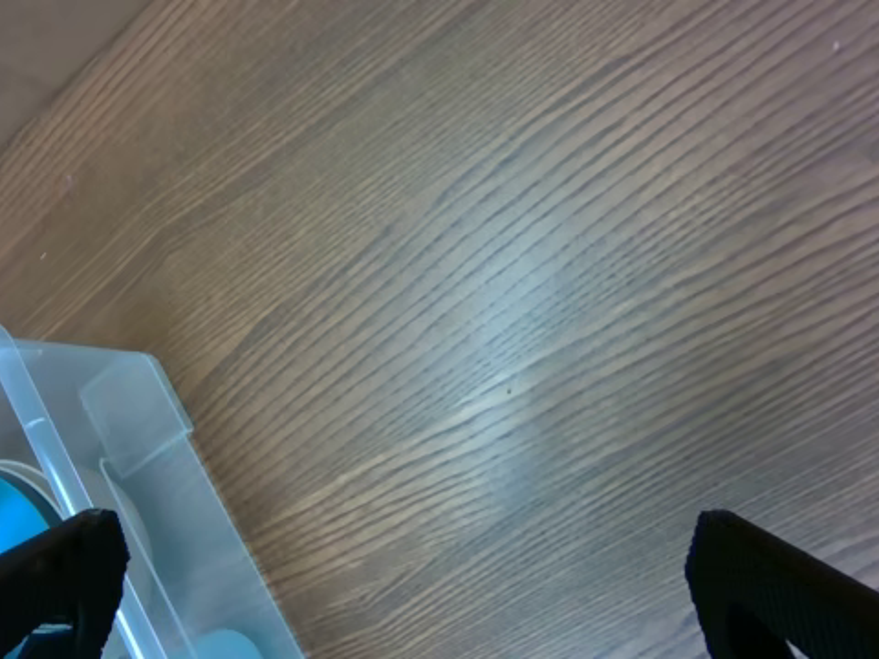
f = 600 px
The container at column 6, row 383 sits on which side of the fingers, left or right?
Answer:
left
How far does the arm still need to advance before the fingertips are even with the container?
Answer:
0.191 m
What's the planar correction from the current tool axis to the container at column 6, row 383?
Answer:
left: 0.203 m; down: 0.081 m
